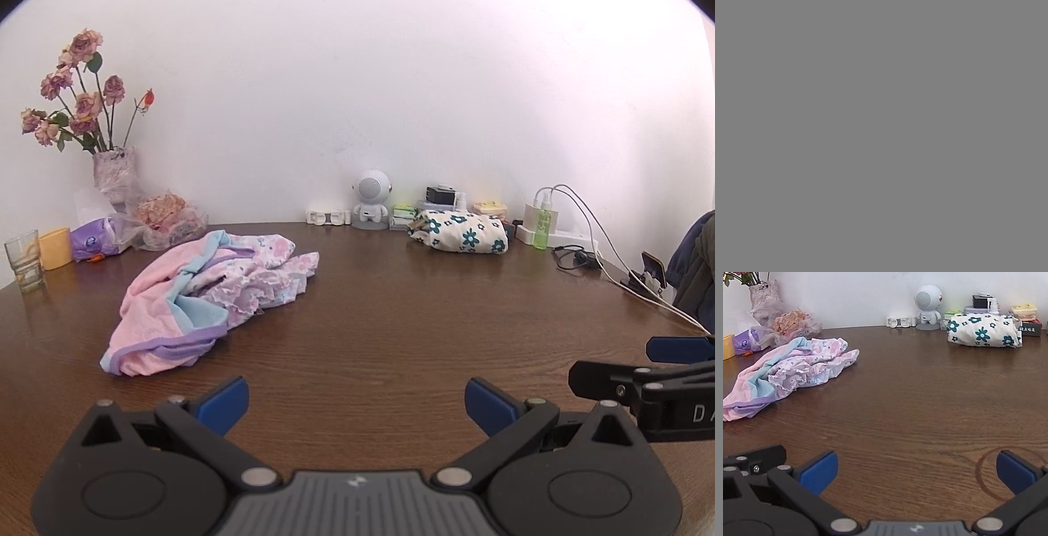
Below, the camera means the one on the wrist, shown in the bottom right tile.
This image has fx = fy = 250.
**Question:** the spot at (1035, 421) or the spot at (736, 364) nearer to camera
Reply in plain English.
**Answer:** The spot at (1035, 421) is closer.

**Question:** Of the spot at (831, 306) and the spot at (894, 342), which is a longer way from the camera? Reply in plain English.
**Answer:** Looks like the spot at (831, 306).

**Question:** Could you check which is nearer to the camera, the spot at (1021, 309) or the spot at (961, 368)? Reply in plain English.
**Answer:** The spot at (961, 368) is closest.

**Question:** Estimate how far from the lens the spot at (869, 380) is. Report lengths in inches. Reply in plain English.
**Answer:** It's 17.6 in away.

